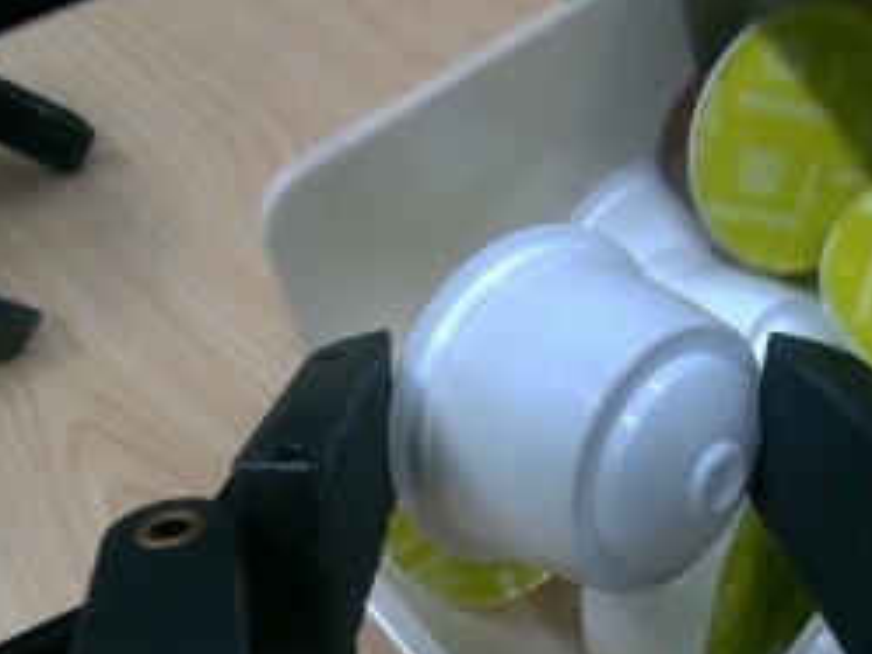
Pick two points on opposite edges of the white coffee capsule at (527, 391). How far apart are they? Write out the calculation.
True span ≈ 4.5 cm
Endpoints: (400, 360), (753, 448)
Apparent span = sqrt((753 - 400)^2 + (448 - 360)^2) = 364 px
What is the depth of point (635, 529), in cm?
8.8
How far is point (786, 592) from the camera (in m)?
0.144
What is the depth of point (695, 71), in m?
0.170
